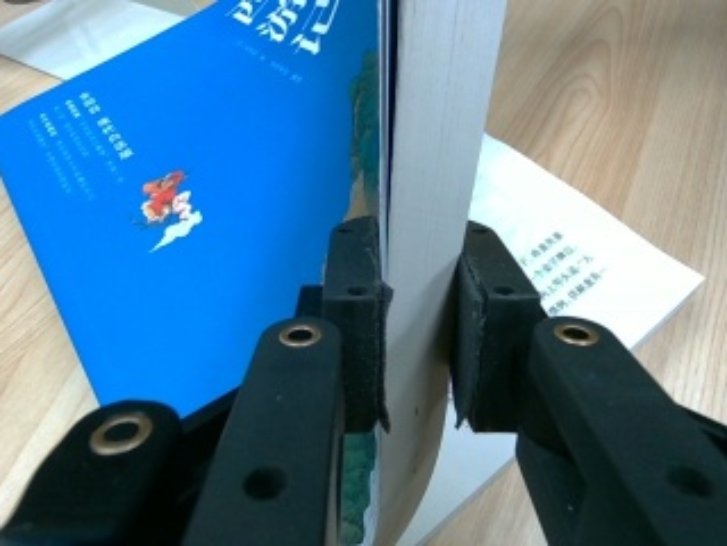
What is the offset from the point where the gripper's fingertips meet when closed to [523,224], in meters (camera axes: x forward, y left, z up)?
(0.084, -0.052, 0.027)

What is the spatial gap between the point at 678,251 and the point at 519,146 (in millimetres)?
81

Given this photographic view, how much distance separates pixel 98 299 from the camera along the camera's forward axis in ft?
0.542

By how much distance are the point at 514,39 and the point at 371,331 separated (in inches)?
10.38

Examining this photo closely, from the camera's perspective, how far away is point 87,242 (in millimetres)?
177

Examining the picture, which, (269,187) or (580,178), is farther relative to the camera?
(580,178)

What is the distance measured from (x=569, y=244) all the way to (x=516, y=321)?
127 millimetres

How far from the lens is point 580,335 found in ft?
0.243

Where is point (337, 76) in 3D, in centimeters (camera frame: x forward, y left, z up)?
(20.4, 1.1, 8.1)

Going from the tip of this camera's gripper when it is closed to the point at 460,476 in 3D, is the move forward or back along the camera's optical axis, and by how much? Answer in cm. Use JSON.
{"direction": "forward", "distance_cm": 3.0}

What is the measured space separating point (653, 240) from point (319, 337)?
16.8 centimetres

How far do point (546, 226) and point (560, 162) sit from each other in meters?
0.040

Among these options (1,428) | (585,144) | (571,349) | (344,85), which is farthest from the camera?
(585,144)

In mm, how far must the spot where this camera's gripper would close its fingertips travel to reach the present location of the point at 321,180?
83

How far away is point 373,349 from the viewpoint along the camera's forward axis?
8.0 cm

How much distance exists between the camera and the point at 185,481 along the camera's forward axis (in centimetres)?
6.4

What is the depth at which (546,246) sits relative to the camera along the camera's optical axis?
0.624 ft

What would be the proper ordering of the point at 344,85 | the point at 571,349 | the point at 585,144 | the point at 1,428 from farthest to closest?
the point at 585,144, the point at 344,85, the point at 1,428, the point at 571,349

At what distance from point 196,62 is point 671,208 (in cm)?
21.3

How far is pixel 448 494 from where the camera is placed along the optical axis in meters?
0.141

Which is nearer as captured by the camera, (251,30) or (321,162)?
(321,162)

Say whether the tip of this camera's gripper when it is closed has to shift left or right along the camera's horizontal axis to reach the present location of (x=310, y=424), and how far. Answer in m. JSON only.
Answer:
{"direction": "left", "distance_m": 0.018}

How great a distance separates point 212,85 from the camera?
8.38 inches

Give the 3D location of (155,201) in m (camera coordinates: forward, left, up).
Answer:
(0.183, 0.076, 0.026)

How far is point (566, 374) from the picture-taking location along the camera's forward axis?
64 mm

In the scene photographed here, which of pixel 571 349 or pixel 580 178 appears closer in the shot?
pixel 571 349

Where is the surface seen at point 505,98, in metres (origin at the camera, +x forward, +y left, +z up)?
(0.250, -0.073, 0.089)
